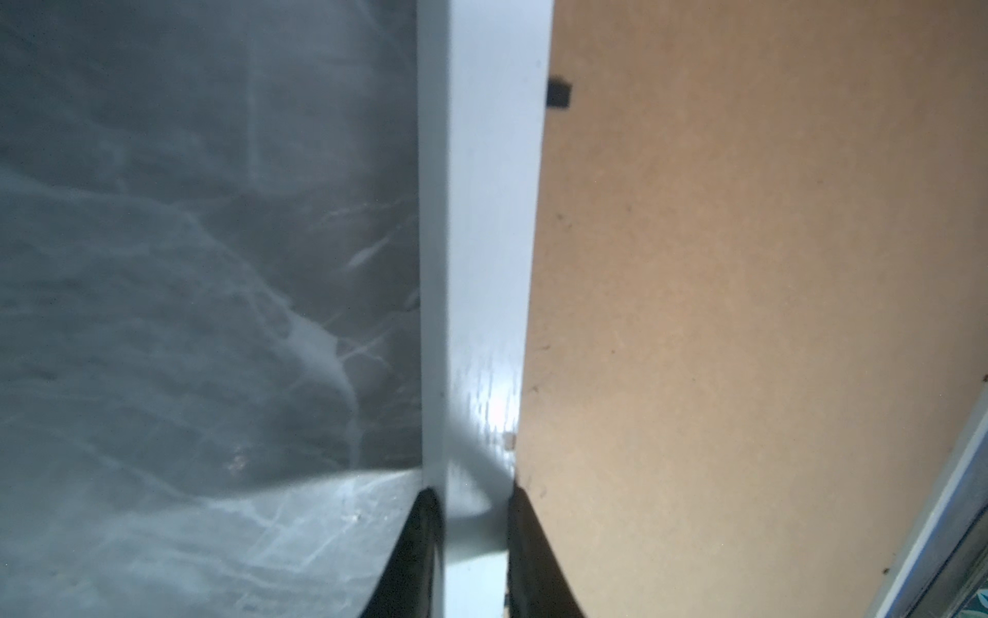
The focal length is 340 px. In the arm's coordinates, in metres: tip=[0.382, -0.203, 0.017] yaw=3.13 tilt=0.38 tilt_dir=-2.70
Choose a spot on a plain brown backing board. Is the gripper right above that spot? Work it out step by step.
Plain brown backing board: at (756, 363)
Spot straight below the gripper: (472, 512)
Gap right in the image ≈ 0.107 m
Gap up in the image ≈ 0.024 m
Image right, in the arm's axes = (cos(yaw), sin(yaw)) = (cos(3.13), sin(3.13)) = (-1.000, 0.012)
Image up, in the arm's axes = (-sin(yaw), cos(yaw)) = (-0.012, -1.000)
Move = gap right × image right + gap up × image up = 0.107 × (-1.000, 0.012) + 0.024 × (-0.012, -1.000) = (-0.107, -0.023) m
Goal = tip + move = (0.382, -0.203) + (-0.107, -0.023) = (0.275, -0.226) m
Length of the move = √((-0.107)² + (-0.023)²) = 0.109 m
Lined up (within 0.02 m)? 0.109 ≥ 0.02, so no
